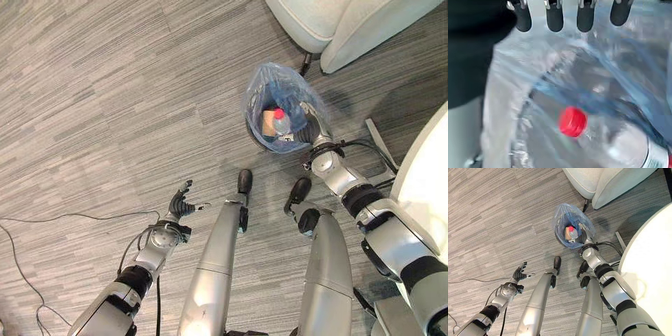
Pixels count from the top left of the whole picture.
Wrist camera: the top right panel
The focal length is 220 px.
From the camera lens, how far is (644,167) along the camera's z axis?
10.33 inches

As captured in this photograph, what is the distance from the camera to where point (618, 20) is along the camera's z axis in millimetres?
194

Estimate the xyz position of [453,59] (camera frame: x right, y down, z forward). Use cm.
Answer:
(-3.0, -0.7, 5.9)

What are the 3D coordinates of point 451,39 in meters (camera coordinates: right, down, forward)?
(-0.028, -0.011, 0.053)

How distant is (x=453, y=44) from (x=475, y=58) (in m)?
0.01

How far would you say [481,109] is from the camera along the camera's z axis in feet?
0.41

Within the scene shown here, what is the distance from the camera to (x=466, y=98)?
4.16 inches

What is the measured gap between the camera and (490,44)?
6.0 centimetres

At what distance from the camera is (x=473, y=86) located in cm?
9.5

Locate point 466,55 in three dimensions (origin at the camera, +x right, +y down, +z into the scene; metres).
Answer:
(-0.027, -0.008, 0.060)

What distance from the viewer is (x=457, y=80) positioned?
70 mm

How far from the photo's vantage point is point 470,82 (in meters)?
0.08

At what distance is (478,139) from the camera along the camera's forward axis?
5.39 inches
